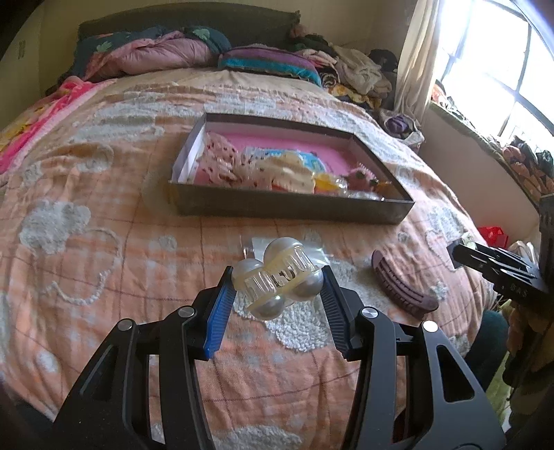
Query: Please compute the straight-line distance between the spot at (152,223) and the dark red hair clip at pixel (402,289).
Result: It comes to 27.8 cm.
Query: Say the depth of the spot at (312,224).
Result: It's 23.7 cm away.
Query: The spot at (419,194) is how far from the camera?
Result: Roughly 36.4 cm from the viewpoint.
